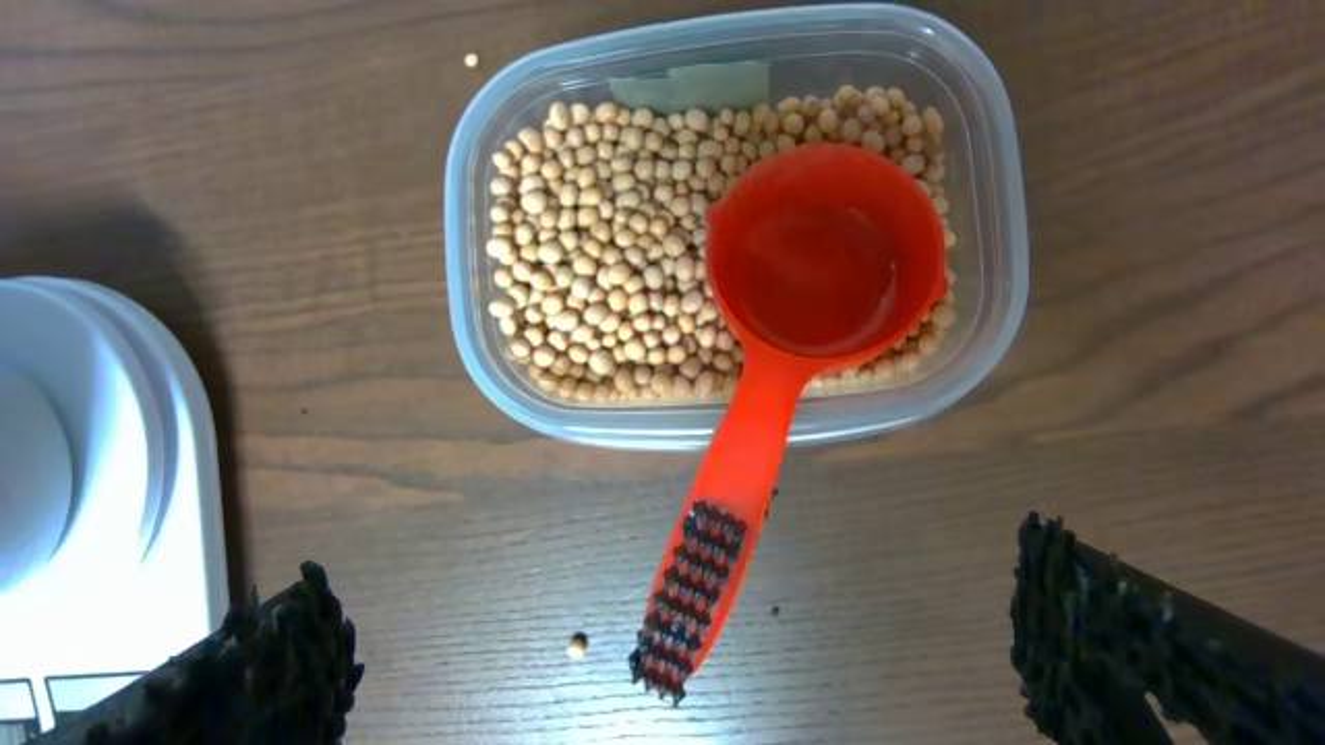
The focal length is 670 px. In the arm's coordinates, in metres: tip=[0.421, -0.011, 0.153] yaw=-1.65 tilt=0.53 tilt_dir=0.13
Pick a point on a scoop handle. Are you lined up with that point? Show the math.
Scoop handle: pixel (715, 526)
Going straight down, the gripper lands at: (694, 530)
Offset right in the image ≈ 0.006 m
Offset up in the image ≈ 0.001 m
Image right, in the arm's axes = (cos(yaw), sin(yaw)) = (cos(-1.65), sin(-1.65)) = (-0.079, -0.997)
Image up, in the arm's axes = (-sin(yaw), cos(yaw)) = (0.997, -0.079)
Move = offset right · image right + offset up · image up = 0.006 · (-0.079, -0.997) + 0.001 · (0.997, -0.079) = (0.001, -0.006) m
Goal = tip + move = (0.421, -0.011) + (0.001, -0.006) = (0.422, -0.017) m
Length of the move = √(0.001² + (-0.006)²) = 0.006 m
Lined up (within 0.02 m)? 0.006 < 0.02, so yes
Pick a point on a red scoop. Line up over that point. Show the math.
Red scoop: pixel (798, 311)
Going straight down, the gripper lands at: (694, 530)
Offset right in the image ≈ 0.028 m
Offset up in the image ≈ 0.060 m
Image right, in the arm's axes = (cos(yaw), sin(yaw)) = (cos(-1.65), sin(-1.65)) = (-0.079, -0.997)
Image up, in the arm's axes = (-sin(yaw), cos(yaw)) = (0.997, -0.079)
Move = offset right · image right + offset up · image up = 0.028 · (-0.079, -0.997) + 0.060 · (0.997, -0.079) = (0.058, -0.033) m
Goal = tip + move = (0.421, -0.011) + (0.058, -0.033) = (0.479, -0.044) m
Length of the move = √(0.058² + (-0.033)²) = 0.067 m
Lined up before moving (within 0.02 m)? 0.067 ≥ 0.02, so no
